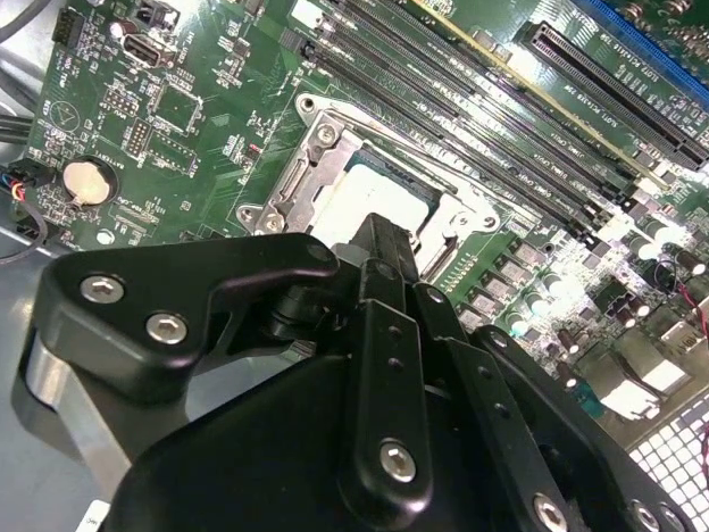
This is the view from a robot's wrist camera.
Question: Tell me the distance from the viewpoint to pixel <543, 198>.
1. 31.2 cm
2. 19.8 cm
Answer: 2. 19.8 cm

Question: How far is pixel <474, 283> from me, looking through this camera?
1. 77.4 cm
2. 22.0 cm
3. 41.3 cm
Answer: 2. 22.0 cm

Question: Judging by depth only, is pixel <481, 420> nearer to the viewer than pixel <88, 172>?
1. Yes
2. No
Answer: 1. Yes

Question: camera to pixel <377, 262> longer than camera to pixel <240, 92>?
1. Yes
2. No
Answer: 2. No

Question: What's the depth of pixel <702, 281> in this frame?
1. 21.0 cm
2. 59.2 cm
3. 35.3 cm
4. 99.4 cm
Answer: 1. 21.0 cm

Question: How far do you reckon pixel <377, 262> is from pixel <240, 92>?
1. 20.8 cm
2. 10.5 cm
3. 5.3 cm
Answer: 2. 10.5 cm

Question: What distance separates pixel <481, 420> from pixel <702, 281>?
1. 41.2 cm
2. 9.0 cm
3. 19.2 cm
Answer: 3. 19.2 cm

